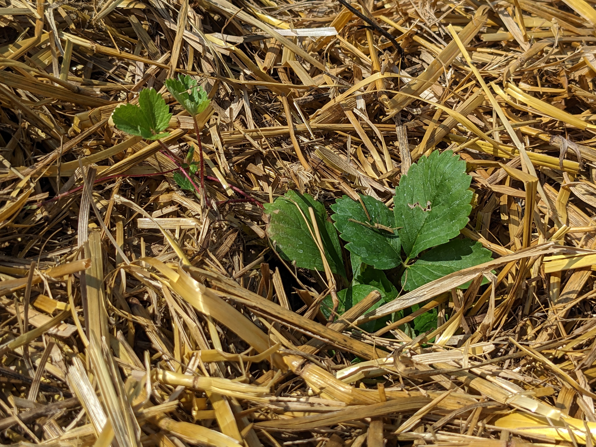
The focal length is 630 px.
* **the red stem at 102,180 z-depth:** 313 millimeters
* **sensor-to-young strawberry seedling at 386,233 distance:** 325 millimeters
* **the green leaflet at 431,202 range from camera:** 321 millimeters
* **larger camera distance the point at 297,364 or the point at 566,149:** the point at 566,149
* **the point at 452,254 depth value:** 319 millimeters
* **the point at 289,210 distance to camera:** 313 millimeters
